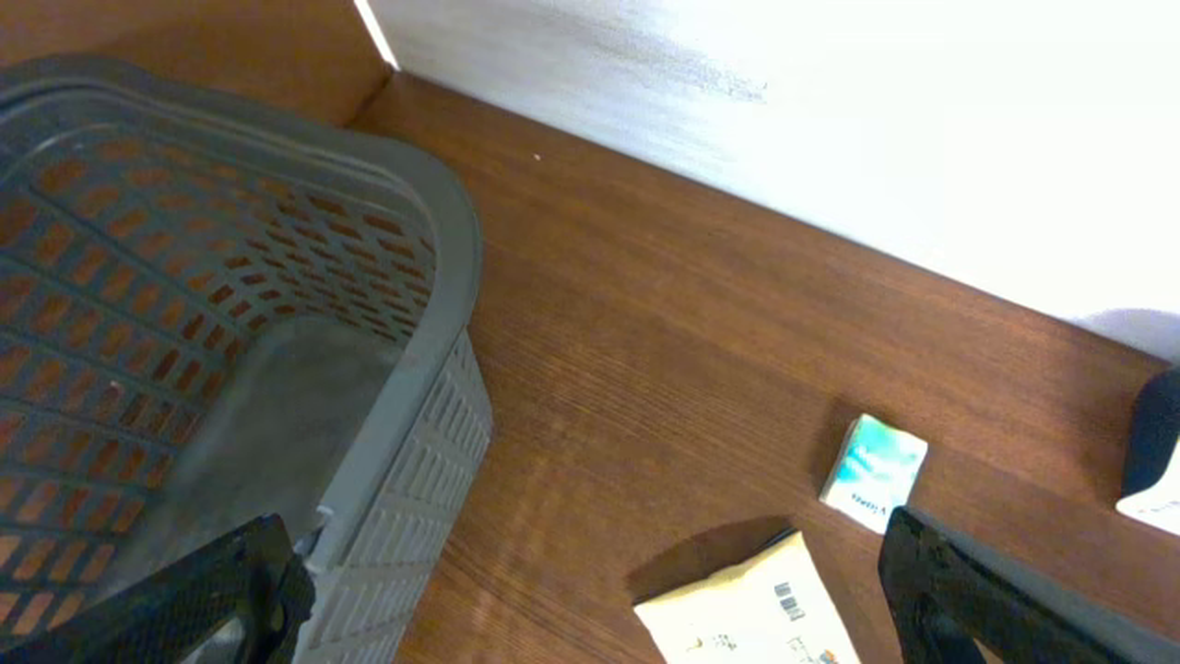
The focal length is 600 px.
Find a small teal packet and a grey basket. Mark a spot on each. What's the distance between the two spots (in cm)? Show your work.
Small teal packet: pixel (882, 452), depth: about 45.9 cm
Grey basket: pixel (240, 242), depth: about 43.0 cm
Offset across the image: about 50.3 cm
Depth offset = 45.9 - 43.0 = 2.9 cm
Distance = sqrt(offset across the image^2 + depth offset^2) = sqrt(50.3^2 + 2.9^2) = 50.4 cm
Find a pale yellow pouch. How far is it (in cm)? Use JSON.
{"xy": [756, 615], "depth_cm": 42.1}
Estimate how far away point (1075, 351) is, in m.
0.505
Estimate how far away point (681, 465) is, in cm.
49.3
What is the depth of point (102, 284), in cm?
38.6
